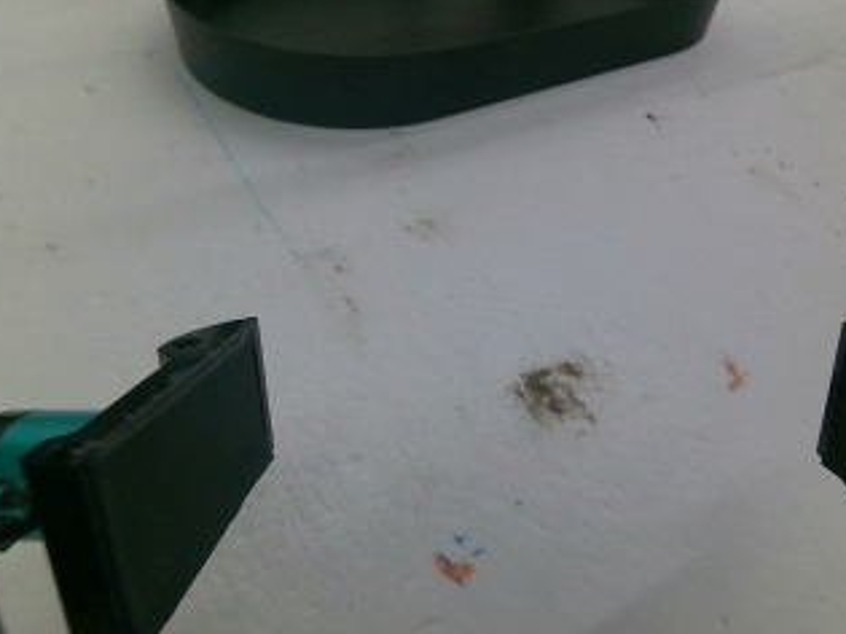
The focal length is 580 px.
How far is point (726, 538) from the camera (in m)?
0.137
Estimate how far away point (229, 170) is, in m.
0.200
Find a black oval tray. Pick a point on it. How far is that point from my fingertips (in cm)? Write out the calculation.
Where the fingertips would meet: pixel (539, 344), depth ≈ 11.2 cm
Black oval tray: pixel (320, 57), depth ≈ 20.2 cm
Forward = object depth - fingertip depth = 20.2 - 11.2 = 9.0 cm
Right of the fingertips ≈ -6.7 cm
Down from the fingertips ≈ -9.4 cm
Total distance = sqrt(forward^2 + right^2 + down^2) = sqrt(9.0^2 + (-6.7)^2 + (-9.4)^2) = 14.6 cm
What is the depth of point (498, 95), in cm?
24.6
